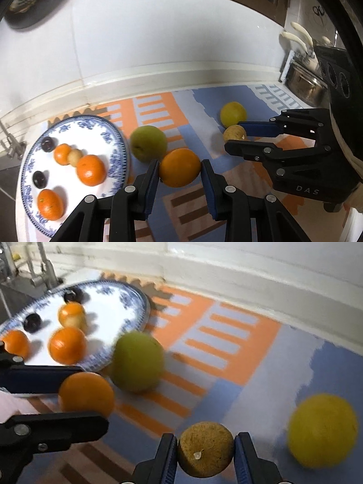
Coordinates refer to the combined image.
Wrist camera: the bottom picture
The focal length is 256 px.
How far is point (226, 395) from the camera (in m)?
0.208
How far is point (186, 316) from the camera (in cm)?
28.7
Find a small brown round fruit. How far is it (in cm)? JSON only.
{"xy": [205, 449], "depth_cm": 11.1}
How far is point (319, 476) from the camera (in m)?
0.155
